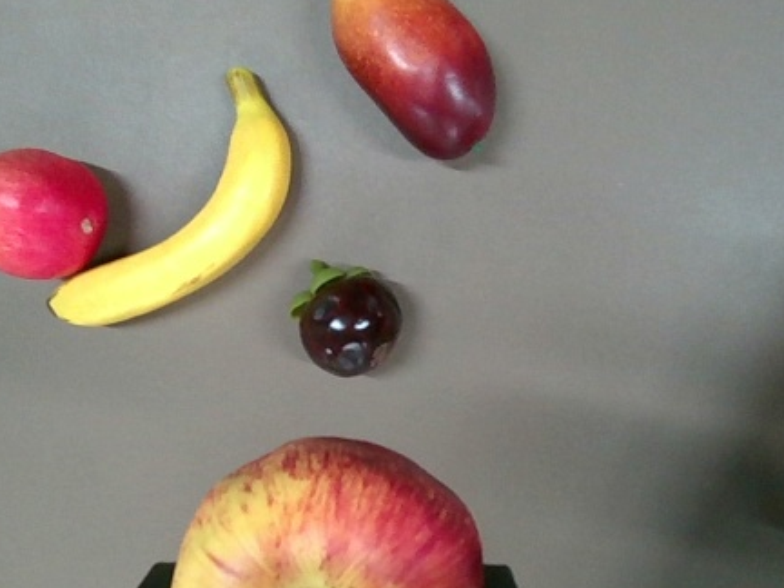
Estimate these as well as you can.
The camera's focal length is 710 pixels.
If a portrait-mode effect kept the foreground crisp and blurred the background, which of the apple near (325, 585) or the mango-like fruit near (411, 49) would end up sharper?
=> the apple
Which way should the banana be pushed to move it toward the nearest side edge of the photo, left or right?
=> left
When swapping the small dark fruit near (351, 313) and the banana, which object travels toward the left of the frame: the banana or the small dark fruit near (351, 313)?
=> the small dark fruit
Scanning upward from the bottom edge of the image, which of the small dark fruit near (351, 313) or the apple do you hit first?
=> the apple
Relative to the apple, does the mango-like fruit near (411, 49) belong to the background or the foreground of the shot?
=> the background
